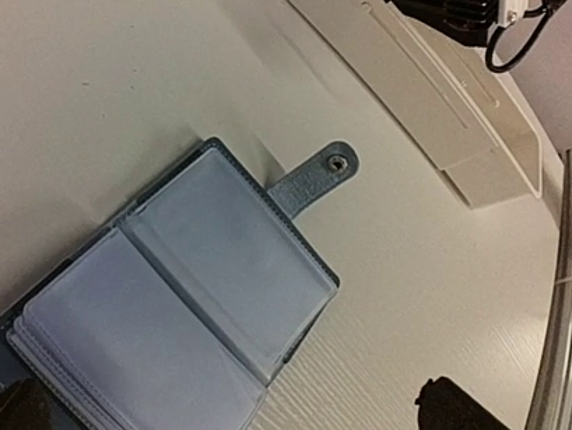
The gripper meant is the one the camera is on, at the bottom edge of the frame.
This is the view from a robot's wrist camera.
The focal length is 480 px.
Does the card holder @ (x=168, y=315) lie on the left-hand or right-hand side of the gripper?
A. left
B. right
A. left

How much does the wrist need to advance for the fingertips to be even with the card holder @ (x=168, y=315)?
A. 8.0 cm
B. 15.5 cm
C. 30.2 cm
A. 8.0 cm

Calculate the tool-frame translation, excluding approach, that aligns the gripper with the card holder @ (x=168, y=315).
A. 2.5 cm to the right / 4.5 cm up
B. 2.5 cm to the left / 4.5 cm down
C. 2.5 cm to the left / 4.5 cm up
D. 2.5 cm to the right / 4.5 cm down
B. 2.5 cm to the left / 4.5 cm down

